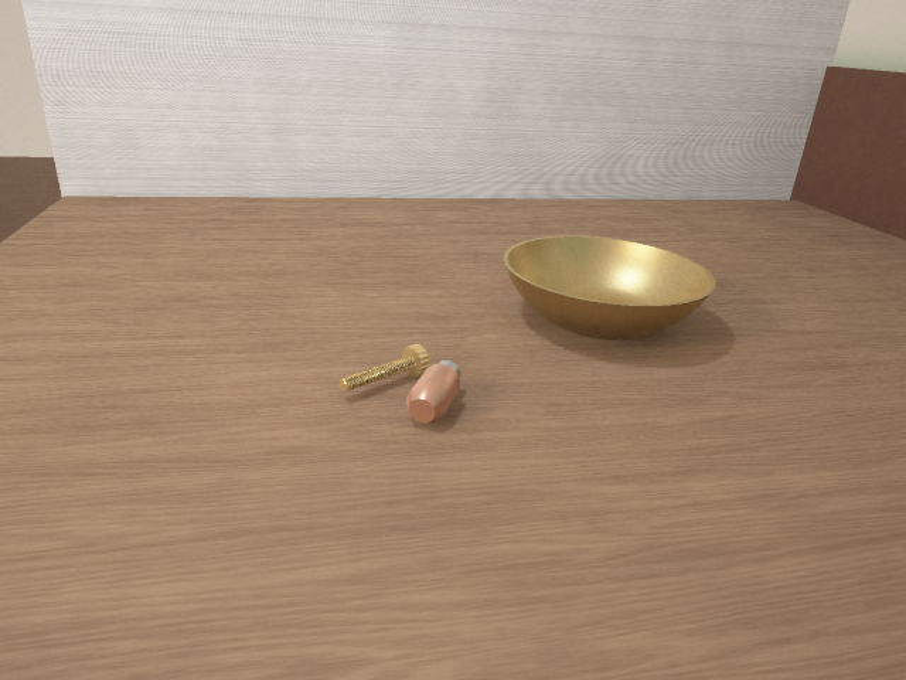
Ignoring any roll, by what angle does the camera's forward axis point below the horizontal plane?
approximately 26 deg
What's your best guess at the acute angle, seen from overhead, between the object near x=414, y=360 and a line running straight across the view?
approximately 41 deg
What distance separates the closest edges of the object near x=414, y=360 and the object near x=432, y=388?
approximately 0.8 cm
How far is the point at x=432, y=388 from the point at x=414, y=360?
approximately 5.1 cm
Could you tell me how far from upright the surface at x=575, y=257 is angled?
approximately 33 deg
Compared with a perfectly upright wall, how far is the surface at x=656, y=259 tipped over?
approximately 27 deg
